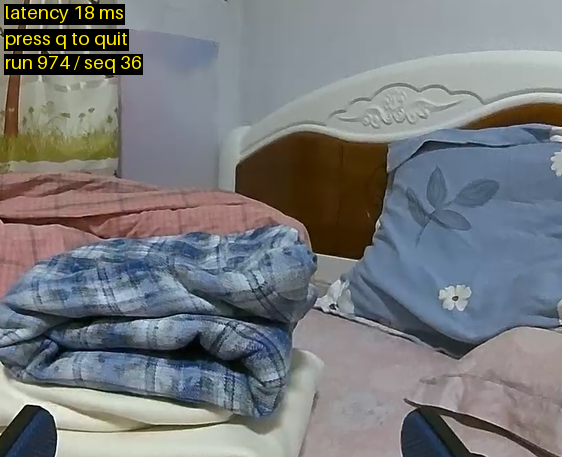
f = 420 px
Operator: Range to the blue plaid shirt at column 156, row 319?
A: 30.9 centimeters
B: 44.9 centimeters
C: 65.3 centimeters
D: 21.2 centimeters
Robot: D: 21.2 centimeters
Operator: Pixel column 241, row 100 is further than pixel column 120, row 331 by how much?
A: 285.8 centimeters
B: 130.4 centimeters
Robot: B: 130.4 centimeters
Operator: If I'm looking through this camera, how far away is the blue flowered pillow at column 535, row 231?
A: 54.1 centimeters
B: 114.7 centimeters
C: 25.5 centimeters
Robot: A: 54.1 centimeters
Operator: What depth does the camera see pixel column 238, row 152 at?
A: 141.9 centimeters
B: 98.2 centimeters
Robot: A: 141.9 centimeters
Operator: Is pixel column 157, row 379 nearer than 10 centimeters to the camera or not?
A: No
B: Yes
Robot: A: No
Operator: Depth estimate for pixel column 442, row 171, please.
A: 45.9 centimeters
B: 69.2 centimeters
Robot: B: 69.2 centimeters
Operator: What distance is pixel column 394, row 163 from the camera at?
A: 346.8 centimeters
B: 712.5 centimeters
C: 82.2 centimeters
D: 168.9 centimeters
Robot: C: 82.2 centimeters
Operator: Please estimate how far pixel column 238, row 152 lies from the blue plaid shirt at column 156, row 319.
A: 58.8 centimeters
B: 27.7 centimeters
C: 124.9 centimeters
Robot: C: 124.9 centimeters
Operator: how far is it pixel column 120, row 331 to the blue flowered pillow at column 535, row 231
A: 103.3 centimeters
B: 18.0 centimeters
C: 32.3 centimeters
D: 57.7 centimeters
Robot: D: 57.7 centimeters
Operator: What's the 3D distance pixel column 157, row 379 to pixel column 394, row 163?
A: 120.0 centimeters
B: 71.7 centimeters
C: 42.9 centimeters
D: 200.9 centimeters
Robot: B: 71.7 centimeters
